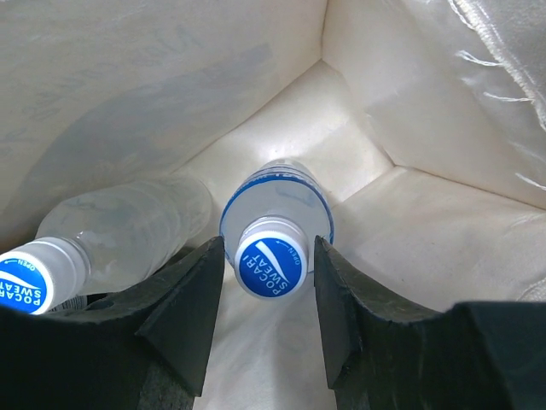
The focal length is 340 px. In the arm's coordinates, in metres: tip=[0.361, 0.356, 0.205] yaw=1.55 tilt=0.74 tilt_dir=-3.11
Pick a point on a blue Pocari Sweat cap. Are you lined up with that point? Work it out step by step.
Blue Pocari Sweat cap: pixel (270, 258)
Going straight down, the gripper lands at: (267, 244)
Gap right in the image ≈ 0.003 m
Gap up in the image ≈ 0.000 m
Image right, in the arm's axes = (cos(yaw), sin(yaw)) = (cos(1.55), sin(1.55)) = (0.021, 1.000)
Image up, in the arm's axes = (-sin(yaw), cos(yaw)) = (-1.000, 0.021)
Move = gap right · image right + gap up · image up = 0.003 · (0.021, 1.000) + 0.000 · (-1.000, 0.021) = (0.000, 0.003) m
Target = tip + move = (0.361, 0.356) + (0.000, 0.003) = (0.361, 0.359) m
Distance to move = √(0.000² + 0.003²) = 0.003 m
Lined up (within 0.02 m)? 0.003 < 0.02, so yes
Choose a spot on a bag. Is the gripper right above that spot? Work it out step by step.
Bag: pixel (171, 85)
Going straight down, the gripper lands at: (267, 244)
Gap right in the image ≈ -0.055 m
Gap up in the image ≈ 0.077 m
Image right, in the arm's axes = (cos(yaw), sin(yaw)) = (cos(1.55), sin(1.55)) = (0.021, 1.000)
Image up, in the arm's axes = (-sin(yaw), cos(yaw)) = (-1.000, 0.021)
Move = gap right · image right + gap up · image up = -0.055 · (0.021, 1.000) + 0.077 · (-1.000, 0.021) = (-0.078, -0.053) m
Target = tip + move = (0.361, 0.356) + (-0.078, -0.053) = (0.283, 0.303) m
Distance to move = √((-0.078)² + (-0.053)²) = 0.094 m
Lined up (within 0.02 m)? 0.094 ≥ 0.02, so no
